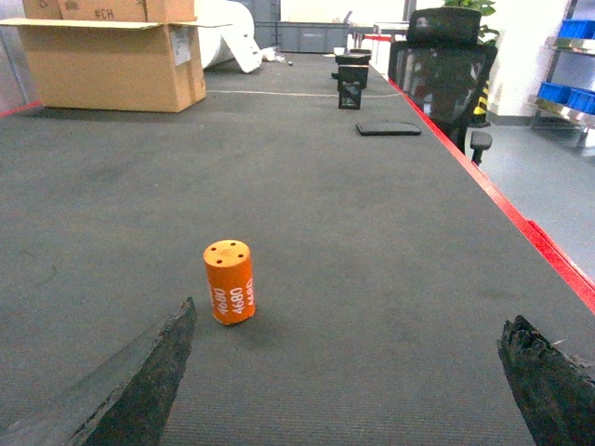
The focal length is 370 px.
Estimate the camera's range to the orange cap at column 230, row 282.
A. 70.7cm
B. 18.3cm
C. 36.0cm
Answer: C.
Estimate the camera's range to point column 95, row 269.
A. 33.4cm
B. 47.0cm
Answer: B.
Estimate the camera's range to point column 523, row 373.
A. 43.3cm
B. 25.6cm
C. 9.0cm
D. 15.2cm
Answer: C.
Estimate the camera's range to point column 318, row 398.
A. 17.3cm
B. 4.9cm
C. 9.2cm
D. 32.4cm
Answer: D.
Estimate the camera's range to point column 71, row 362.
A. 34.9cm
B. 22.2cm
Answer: A.
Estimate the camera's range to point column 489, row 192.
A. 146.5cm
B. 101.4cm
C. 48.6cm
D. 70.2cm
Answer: D.
